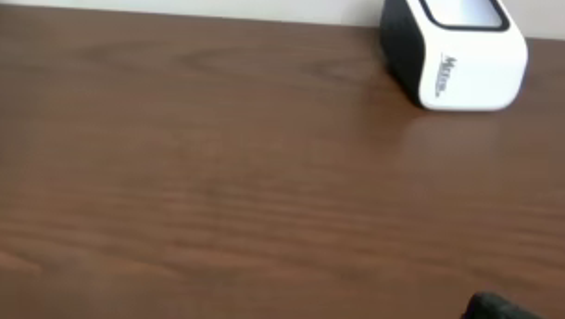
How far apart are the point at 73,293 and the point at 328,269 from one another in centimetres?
14.0

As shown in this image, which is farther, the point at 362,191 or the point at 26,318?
the point at 362,191

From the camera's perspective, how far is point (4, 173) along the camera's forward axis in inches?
14.11

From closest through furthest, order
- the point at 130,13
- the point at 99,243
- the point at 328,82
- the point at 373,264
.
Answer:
the point at 99,243 → the point at 373,264 → the point at 328,82 → the point at 130,13

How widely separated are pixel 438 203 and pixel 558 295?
8.4 centimetres

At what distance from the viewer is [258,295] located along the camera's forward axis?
1.059 ft

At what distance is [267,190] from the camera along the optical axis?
39.5 centimetres

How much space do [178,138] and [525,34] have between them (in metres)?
0.442

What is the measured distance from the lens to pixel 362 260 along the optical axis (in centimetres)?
36.0

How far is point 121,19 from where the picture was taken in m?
0.570

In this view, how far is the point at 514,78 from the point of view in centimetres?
52.1

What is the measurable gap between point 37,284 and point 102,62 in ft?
0.813

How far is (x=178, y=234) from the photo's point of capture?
1.134ft

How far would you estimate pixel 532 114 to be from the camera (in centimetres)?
54.2

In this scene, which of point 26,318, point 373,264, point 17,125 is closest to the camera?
point 26,318

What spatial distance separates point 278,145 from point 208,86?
0.303 feet

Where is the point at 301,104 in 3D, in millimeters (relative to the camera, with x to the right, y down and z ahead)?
(13, -44, 489)

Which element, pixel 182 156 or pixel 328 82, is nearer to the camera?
pixel 182 156

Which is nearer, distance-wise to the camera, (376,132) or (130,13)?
(376,132)

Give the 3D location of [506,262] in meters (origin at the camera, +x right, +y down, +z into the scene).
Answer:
(0.126, 0.058, 0.383)

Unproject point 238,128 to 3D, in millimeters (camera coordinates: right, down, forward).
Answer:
(-34, -23, 446)

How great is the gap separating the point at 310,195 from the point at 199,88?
0.476ft

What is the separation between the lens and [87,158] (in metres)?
0.385
